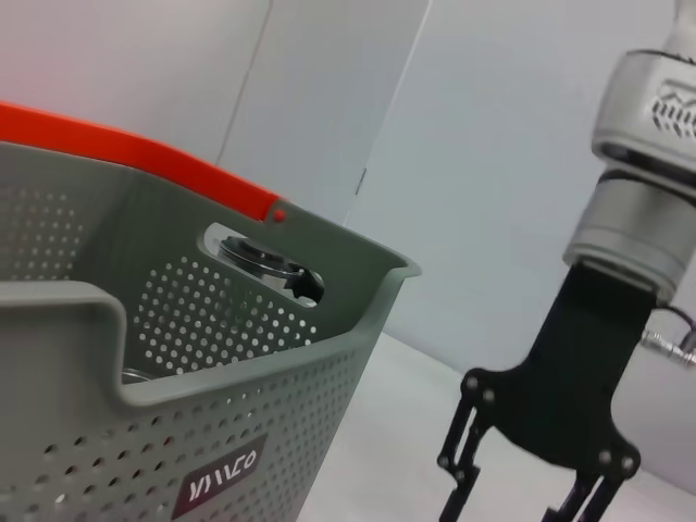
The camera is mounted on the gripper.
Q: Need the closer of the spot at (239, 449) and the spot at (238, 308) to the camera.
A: the spot at (239, 449)
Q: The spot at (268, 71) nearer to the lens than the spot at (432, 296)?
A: yes
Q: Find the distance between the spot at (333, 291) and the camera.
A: 45.1 cm
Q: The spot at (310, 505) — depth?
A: 47.6 cm
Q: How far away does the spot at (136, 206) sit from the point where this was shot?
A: 50.2 cm
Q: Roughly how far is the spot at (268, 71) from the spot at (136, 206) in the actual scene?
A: 23.0 cm
